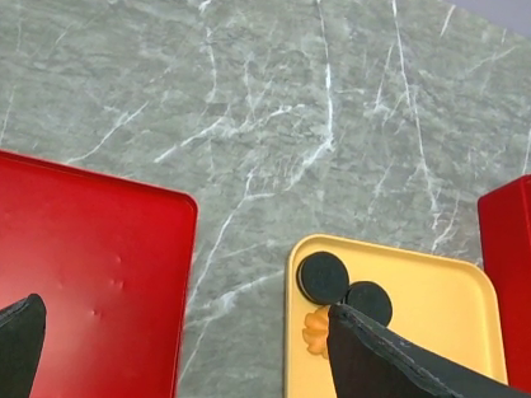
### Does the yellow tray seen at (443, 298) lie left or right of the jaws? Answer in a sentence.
Relative to my fingers, the yellow tray seen at (443, 298) is on my right.

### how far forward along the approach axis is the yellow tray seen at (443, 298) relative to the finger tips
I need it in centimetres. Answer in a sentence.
Counting only the direction the gripper points, the yellow tray seen at (443, 298) is ahead of the jaw tips by 18.5 cm.

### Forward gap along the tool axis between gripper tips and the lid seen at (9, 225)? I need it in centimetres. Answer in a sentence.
The fingertips would draw even with the lid seen at (9, 225) after a forward move of 16.5 cm.

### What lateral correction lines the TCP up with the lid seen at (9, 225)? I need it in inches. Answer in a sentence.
With respect to the gripper tips, the lateral displacement of the lid seen at (9, 225) is 5.5 in to the left.

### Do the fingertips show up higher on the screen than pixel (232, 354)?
Yes.

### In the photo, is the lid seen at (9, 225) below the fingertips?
No.

